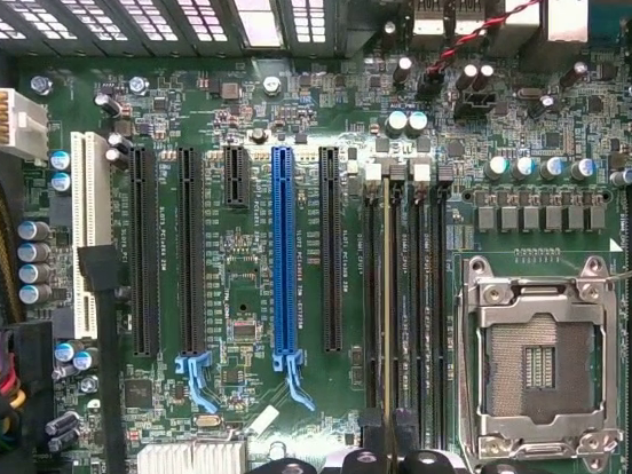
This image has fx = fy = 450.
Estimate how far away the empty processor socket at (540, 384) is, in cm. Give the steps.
Actual size ~ 8.3 cm
Edges: (540, 457), (541, 278)
Apparent size = sqrt((541 - 540)**2 + (457 - 278)**2) = 179 px
Distance = focal length * actual size / apparent size = 450 * 8.3 / 179 = 20.9 cm
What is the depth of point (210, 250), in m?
0.202
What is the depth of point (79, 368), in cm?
19.1
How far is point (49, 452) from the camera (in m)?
0.198
